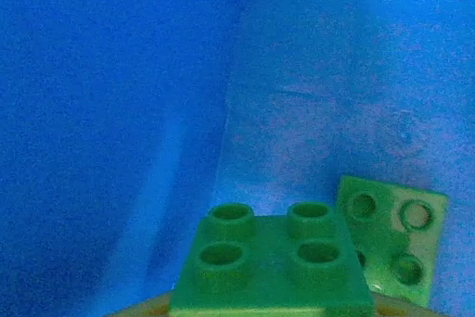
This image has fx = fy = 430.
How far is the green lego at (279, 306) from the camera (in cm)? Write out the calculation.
Real span ≈ 3.1 cm
Opposite edges: (170, 306), (373, 306)
Span in pixels = 373 − 170 = 203 px
Depth = focal length × real span / span in pixels = 430 × 3.1 / 203 = 6.6 cm
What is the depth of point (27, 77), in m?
0.06
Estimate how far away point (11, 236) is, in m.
0.06
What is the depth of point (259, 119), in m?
0.15
